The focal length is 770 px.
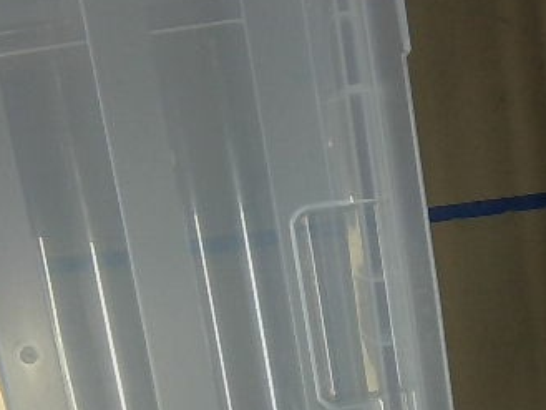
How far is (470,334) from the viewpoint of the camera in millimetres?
487

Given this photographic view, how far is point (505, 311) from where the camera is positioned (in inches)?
19.11

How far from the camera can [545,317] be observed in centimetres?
48.5

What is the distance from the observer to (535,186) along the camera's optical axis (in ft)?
1.571

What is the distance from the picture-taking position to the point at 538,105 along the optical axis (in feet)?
1.559

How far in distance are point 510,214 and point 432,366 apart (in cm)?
17.4

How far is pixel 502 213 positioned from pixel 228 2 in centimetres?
20.9

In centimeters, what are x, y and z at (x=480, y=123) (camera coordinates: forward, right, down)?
(47.7, 12.8, -5.0)

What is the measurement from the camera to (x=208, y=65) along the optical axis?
1.426 feet

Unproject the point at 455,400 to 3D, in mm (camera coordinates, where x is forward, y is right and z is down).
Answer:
(491, 119, 128)

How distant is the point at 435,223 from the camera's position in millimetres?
482

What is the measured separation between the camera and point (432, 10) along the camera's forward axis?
18.59 inches

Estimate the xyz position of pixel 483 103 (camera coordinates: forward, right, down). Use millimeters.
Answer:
(476, 129, -62)

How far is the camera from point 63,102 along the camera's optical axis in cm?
43.4

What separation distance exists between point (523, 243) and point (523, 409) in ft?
0.360
